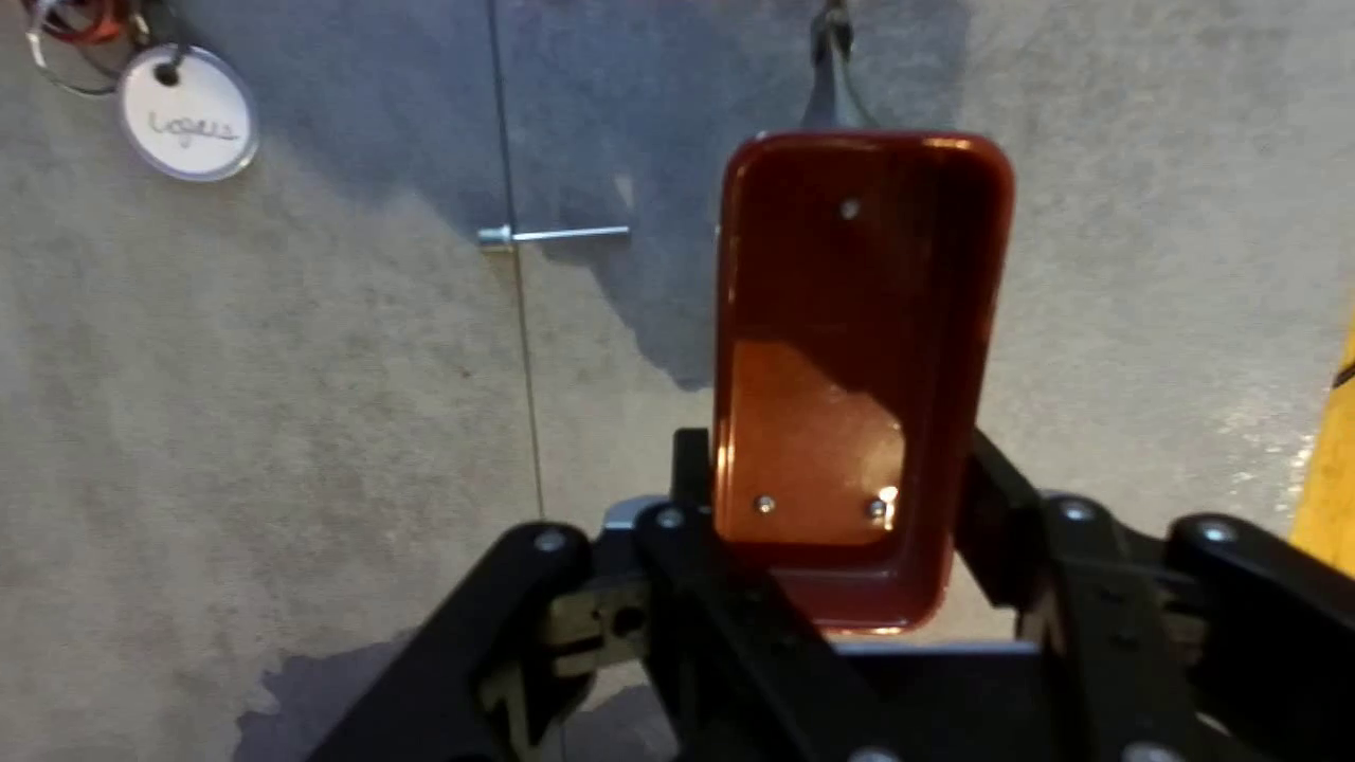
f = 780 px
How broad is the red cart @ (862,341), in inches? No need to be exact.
2

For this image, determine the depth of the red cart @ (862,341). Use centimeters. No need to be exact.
14

